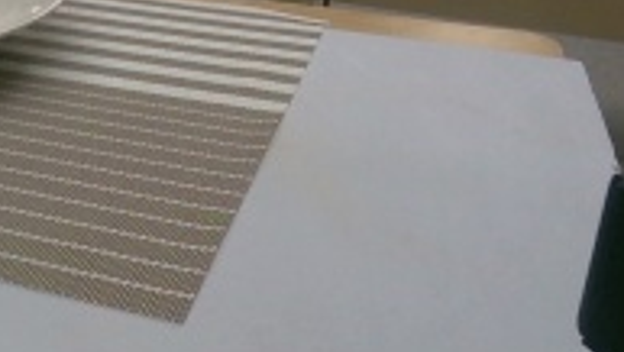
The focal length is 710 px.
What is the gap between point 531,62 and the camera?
427 millimetres

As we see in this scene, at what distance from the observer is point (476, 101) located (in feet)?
1.232

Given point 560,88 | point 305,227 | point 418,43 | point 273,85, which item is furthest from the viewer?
point 418,43

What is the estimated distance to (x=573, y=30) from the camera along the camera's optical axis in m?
1.584

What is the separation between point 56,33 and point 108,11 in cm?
4.9

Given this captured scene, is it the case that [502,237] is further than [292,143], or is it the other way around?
[292,143]

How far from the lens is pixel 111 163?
0.290 m

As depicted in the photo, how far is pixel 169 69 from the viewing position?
1.236 feet

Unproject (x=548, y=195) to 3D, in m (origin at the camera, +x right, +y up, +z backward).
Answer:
(0.093, -0.008, -0.304)

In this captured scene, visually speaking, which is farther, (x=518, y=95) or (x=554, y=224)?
(x=518, y=95)

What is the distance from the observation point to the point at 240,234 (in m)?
0.258

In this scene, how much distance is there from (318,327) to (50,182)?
127mm

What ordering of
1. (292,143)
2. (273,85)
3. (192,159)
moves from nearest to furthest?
(192,159) → (292,143) → (273,85)

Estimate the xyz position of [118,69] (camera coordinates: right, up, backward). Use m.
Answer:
(-0.104, 0.058, -0.370)

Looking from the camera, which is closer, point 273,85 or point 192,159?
point 192,159

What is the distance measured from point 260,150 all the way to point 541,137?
0.436 ft

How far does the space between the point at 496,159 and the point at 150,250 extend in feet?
0.530

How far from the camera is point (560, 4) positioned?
1.564 meters

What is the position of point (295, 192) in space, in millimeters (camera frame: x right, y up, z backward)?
(-7, -7, -286)

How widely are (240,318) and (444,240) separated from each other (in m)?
0.087

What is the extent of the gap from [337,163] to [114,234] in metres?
0.105

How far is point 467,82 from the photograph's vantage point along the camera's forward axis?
39.6 cm

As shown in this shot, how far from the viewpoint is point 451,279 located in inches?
9.85
